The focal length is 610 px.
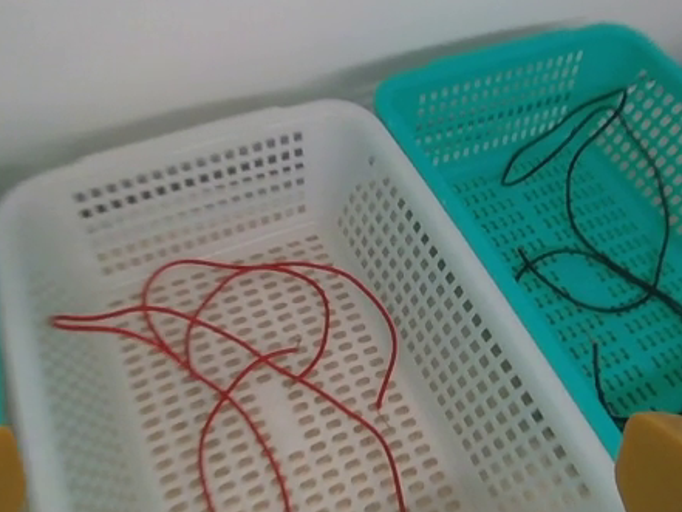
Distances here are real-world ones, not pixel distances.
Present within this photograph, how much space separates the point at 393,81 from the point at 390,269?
14.4 centimetres

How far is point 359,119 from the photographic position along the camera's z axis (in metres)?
0.428

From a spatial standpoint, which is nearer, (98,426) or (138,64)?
(98,426)

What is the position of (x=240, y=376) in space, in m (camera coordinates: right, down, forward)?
(-0.069, 0.082, 0.412)

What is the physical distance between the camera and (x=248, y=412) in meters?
0.408

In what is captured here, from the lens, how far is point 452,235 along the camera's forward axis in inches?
15.03

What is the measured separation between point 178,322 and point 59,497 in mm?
168

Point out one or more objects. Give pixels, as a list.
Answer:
- loose red cable (283, 266)

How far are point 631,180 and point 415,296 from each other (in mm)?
266

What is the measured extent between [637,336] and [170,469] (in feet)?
1.161

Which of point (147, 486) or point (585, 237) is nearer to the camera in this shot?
point (147, 486)

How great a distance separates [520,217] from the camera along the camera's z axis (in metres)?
0.526

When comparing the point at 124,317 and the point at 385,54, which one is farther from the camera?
the point at 385,54

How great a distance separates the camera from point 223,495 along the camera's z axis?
0.376 m

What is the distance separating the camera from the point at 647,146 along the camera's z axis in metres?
0.529

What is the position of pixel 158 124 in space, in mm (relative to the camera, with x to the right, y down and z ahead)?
(-157, -113, 506)

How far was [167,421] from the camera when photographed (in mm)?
397

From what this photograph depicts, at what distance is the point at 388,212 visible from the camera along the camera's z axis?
1.392 feet
